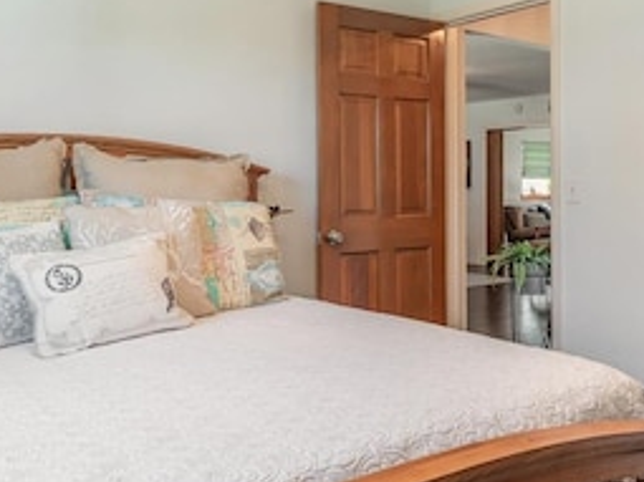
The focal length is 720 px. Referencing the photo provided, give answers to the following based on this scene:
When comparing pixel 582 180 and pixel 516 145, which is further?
pixel 516 145

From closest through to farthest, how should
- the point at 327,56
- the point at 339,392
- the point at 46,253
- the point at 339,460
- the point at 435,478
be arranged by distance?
the point at 435,478 → the point at 339,460 → the point at 339,392 → the point at 46,253 → the point at 327,56

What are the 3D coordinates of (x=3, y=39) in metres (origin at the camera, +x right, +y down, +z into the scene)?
(-1.14, -0.76, 2.83)

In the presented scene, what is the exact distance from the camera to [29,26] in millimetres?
2872

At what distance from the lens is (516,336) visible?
5.55 metres

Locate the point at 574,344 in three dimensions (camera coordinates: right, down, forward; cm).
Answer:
(116, 47, 318)

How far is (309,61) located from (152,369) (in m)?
2.17

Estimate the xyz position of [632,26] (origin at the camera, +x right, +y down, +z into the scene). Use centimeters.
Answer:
(132, -91, 281)

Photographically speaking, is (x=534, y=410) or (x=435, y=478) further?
(x=534, y=410)

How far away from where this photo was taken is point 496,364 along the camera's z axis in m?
1.64

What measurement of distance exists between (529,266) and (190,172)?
5.89m

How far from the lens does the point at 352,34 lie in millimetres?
3485

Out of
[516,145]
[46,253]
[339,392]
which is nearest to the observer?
[339,392]

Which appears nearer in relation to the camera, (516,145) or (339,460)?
(339,460)

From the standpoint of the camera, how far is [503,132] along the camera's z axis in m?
9.74

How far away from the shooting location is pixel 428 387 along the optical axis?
149cm

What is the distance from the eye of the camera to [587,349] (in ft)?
10.2

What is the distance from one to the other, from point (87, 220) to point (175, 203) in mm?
307

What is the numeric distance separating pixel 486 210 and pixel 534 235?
757mm

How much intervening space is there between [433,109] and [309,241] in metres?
0.98

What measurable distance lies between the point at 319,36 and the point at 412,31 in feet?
1.80

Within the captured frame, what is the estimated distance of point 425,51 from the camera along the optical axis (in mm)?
3714

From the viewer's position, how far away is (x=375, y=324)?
219 cm
